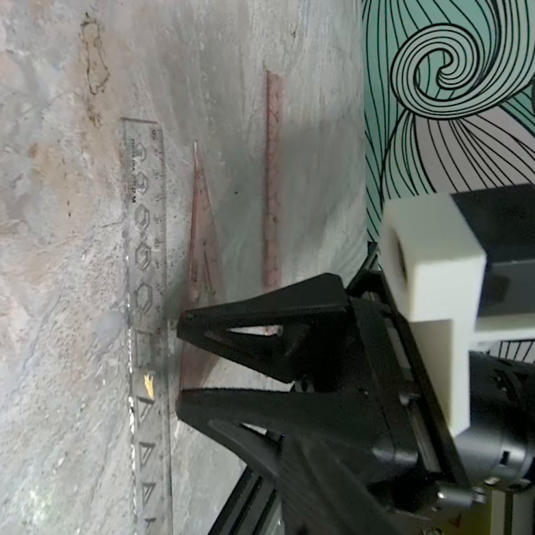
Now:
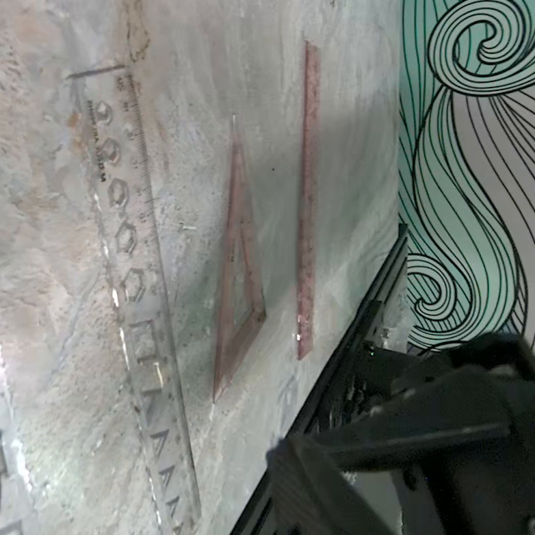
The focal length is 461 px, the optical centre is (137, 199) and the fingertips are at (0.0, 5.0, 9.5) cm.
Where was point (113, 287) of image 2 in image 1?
[73, 308]
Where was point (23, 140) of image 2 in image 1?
out of view
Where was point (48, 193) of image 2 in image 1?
[9, 220]
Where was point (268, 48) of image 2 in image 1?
[228, 79]
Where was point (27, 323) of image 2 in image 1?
out of view
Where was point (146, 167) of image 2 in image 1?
[107, 194]
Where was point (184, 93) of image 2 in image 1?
[145, 122]
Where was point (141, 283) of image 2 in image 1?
[102, 304]
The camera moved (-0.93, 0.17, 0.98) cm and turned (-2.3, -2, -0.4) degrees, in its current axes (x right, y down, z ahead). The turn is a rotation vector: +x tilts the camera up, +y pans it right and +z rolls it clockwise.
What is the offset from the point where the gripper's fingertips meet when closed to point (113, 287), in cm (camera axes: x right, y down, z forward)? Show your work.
In image 1: (73, 308)
Lens distortion: small
Corrected for the turn = (73, 308) rotated by (2.3, 2, 0.4) degrees = (89, 288)
Disparity in x = 89 - 113 = -24 px
Pixels from centre = 89 - 137 = -48 px
Depth = (focal length * move right - pixels from centre * move ahead) / disparity = (461 * (-0.93) - (-48) * 0.98) / (-24) = (-428.73 - (-47.04)) / (-24) = -381.69 / (-24) = 15.9 cm
Right of the camera ~ -0.8 cm
Down from the camera ~ 2.8 cm
Offset = (right, down, depth) - fingertips = (-0.8, 2.8, 15.9) - (0.0, 5.0, 9.5) = (-0.8, -2.2, 6.4) cm
Is that point where the fingertips would close? no
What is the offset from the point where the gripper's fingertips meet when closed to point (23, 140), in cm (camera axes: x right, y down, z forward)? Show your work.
In image 1: out of view, so can't triangulate
Depth by eye ~ 13.5 cm
Right of the camera = (x - centre x) * depth / focal length = (23 - 137) * 13.5 / 461 = -3.3 cm
Down from the camera = (y - centre y) * depth / focal length = (140 - 199) * 13.5 / 461 = -1.7 cm
Offset = (right, down, depth) - fingertips = (-3.3, -1.7, 13.5) - (0.0, 5.0, 9.5) = (-3.3, -6.7, 4.0) cm
Is that point where the fingertips would close? no
